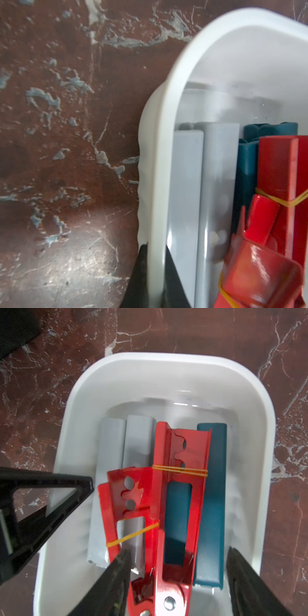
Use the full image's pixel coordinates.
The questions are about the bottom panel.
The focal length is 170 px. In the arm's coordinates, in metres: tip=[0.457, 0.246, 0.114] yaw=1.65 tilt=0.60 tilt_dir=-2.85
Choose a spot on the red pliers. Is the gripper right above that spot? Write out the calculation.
Red pliers: at (181, 452)
Spot straight below the gripper: (187, 534)
Gap right in the image ≈ -0.004 m
Gap up in the image ≈ 0.063 m
Image right, in the arm's axes = (cos(yaw), sin(yaw)) = (cos(1.65), sin(1.65)) = (-0.079, 0.997)
Image up, in the arm's axes = (-sin(yaw), cos(yaw)) = (-0.997, -0.079)
Move = gap right * image right + gap up * image up = -0.004 * (-0.079, 0.997) + 0.063 * (-0.997, -0.079) = (-0.062, -0.009) m
New position = tip + move = (0.457, 0.246) + (-0.062, -0.009) = (0.395, 0.237) m
Length of the move = sqrt((-0.062)^2 + (-0.009)^2) = 0.063 m
Lined up (within 0.02 m)? 0.063 >= 0.02, so no
